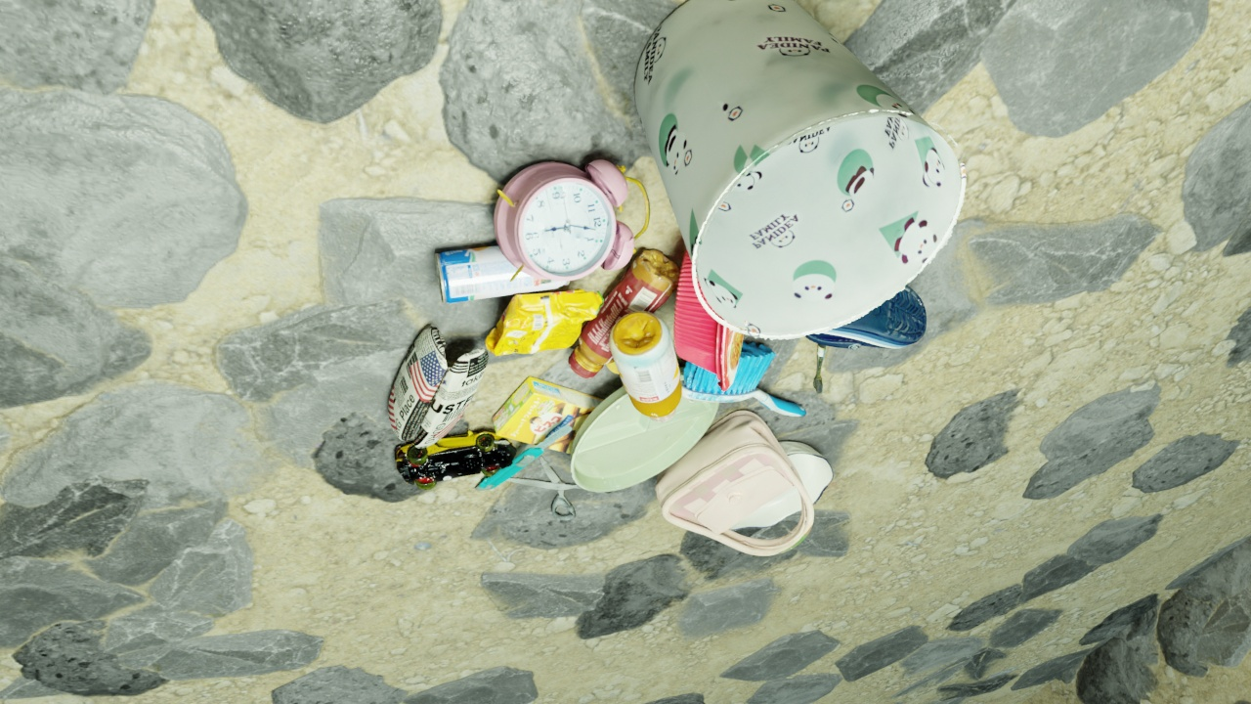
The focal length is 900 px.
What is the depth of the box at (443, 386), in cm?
103.6
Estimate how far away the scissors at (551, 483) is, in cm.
130.9
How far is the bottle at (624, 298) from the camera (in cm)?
104.0
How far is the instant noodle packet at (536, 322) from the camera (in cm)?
99.1
